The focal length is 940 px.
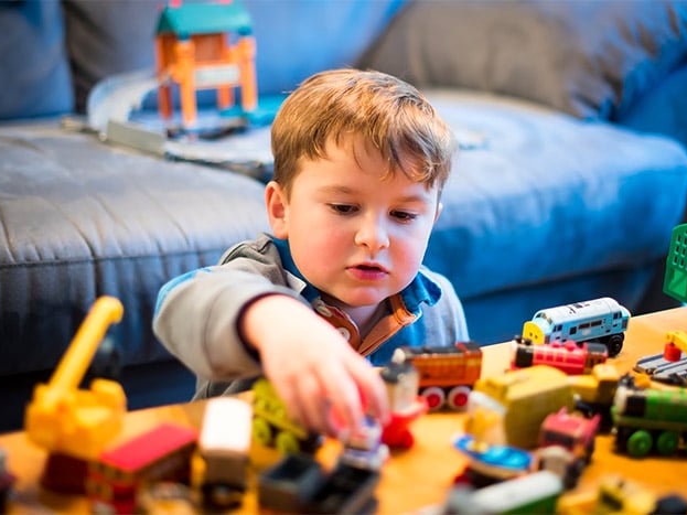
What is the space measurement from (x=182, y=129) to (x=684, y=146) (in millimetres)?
1043

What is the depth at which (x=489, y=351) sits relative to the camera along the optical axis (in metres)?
0.83

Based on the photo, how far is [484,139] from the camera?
5.58 feet

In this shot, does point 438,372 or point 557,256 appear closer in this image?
point 438,372

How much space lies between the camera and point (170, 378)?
1.32m

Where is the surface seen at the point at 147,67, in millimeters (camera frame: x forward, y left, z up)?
(1928, 400, 387)

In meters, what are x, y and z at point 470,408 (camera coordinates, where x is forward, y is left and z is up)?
(0.65, -0.09, -0.10)

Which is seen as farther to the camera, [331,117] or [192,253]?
[192,253]

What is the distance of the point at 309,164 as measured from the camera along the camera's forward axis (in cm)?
89

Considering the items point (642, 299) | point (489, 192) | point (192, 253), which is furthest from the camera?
point (642, 299)

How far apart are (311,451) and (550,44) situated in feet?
4.72

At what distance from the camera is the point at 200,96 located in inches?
79.6

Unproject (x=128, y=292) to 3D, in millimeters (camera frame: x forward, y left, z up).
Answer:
(1218, 277, -45)

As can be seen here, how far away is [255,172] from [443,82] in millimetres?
831

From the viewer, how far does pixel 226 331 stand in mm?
647

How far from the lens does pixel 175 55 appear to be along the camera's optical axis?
1764 millimetres

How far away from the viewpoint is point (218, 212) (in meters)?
1.31

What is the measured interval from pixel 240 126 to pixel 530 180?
1.76ft

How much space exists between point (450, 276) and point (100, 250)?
56cm

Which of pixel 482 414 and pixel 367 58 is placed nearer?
pixel 482 414

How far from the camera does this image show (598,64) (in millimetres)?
1860

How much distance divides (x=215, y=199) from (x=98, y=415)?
77 centimetres

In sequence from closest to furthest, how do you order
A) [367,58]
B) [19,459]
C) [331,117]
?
[19,459] < [331,117] < [367,58]
